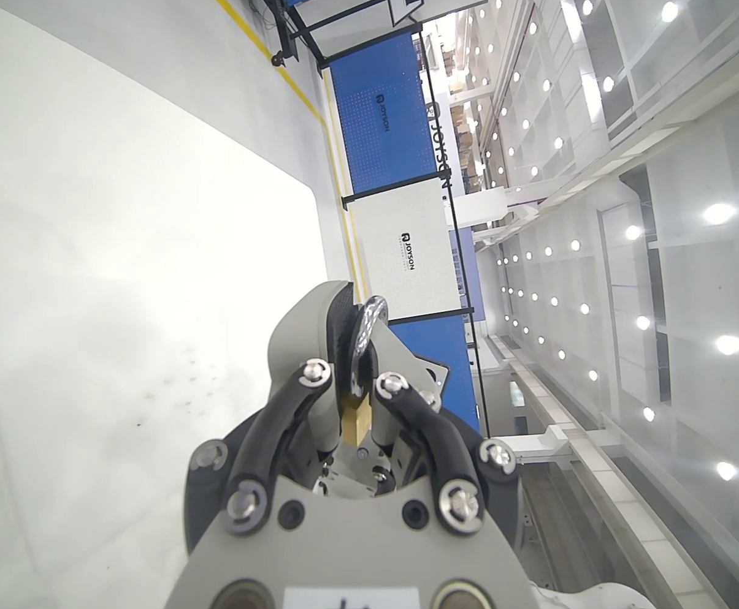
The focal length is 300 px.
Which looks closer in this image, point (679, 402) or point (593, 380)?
point (679, 402)

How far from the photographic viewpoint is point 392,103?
2.854 m

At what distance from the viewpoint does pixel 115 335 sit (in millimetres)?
228

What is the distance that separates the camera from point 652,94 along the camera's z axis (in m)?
3.929

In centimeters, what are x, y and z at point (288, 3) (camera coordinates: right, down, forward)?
(-60.8, -227.5, 209.7)

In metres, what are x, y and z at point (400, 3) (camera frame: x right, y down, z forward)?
(0.227, -2.209, 2.072)

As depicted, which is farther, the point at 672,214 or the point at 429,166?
the point at 672,214

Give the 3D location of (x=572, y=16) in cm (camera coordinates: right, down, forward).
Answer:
(369.5, -524.6, 497.5)

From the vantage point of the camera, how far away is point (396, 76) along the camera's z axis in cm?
281.2

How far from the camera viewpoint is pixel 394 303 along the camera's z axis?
10.281ft

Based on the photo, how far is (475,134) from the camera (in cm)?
755.1

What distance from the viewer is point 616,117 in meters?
4.805

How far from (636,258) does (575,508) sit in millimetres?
5054

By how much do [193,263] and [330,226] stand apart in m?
2.454

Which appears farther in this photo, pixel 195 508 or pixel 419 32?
pixel 419 32

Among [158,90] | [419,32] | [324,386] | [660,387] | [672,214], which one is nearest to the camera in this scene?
[324,386]

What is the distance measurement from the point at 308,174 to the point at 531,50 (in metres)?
7.131

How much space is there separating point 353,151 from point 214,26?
171.8cm

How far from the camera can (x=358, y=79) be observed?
114.00 inches

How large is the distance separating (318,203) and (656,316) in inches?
231.17

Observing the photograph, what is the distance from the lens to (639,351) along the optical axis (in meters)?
5.201

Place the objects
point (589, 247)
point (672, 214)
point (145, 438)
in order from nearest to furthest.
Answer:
point (145, 438) < point (672, 214) < point (589, 247)

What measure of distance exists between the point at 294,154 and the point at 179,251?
2.172m
